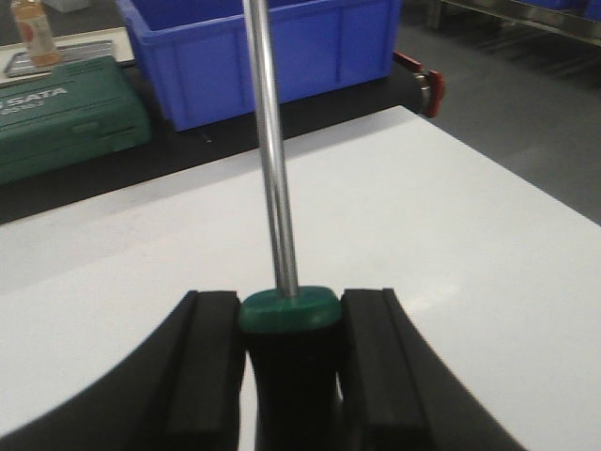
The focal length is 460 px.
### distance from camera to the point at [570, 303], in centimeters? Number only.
51.4

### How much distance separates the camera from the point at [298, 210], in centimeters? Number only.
66.7

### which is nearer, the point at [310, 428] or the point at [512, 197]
point at [310, 428]

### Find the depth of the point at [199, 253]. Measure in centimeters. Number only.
61.3

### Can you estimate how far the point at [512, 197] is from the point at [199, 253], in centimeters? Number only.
44.4

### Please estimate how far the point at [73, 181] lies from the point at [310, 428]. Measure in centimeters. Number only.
70.9

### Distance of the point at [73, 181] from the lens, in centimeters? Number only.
72.3

